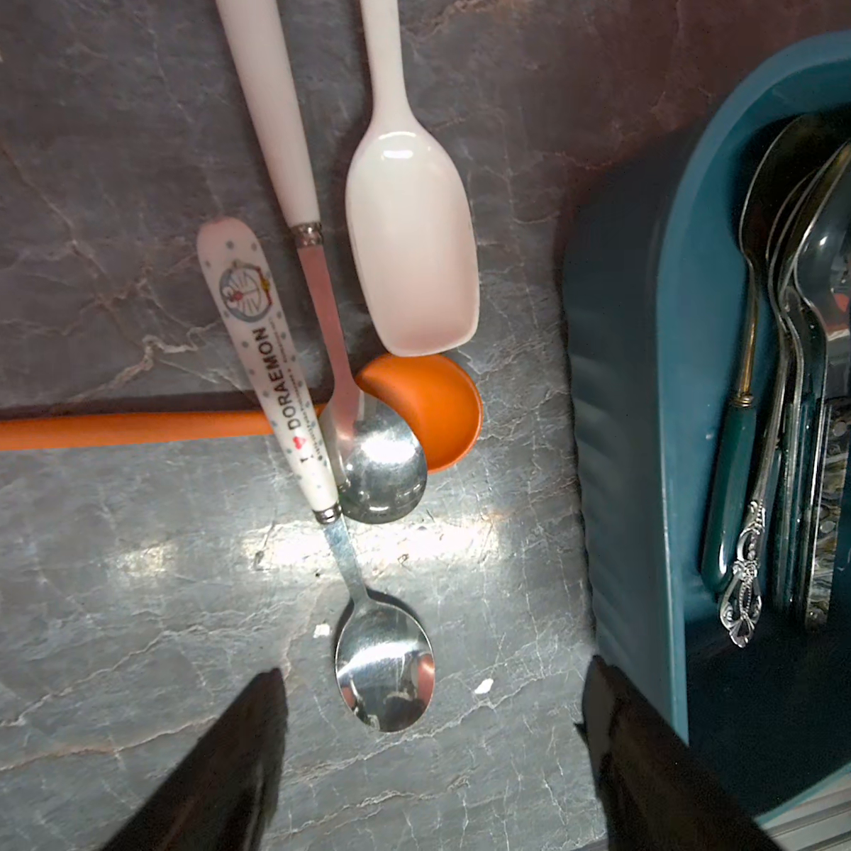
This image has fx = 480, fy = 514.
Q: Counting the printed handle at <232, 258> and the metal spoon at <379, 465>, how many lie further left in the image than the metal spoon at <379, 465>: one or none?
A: One
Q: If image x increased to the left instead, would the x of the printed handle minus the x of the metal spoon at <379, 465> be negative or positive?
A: Positive
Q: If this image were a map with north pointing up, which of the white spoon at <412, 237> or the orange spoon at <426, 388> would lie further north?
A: The white spoon
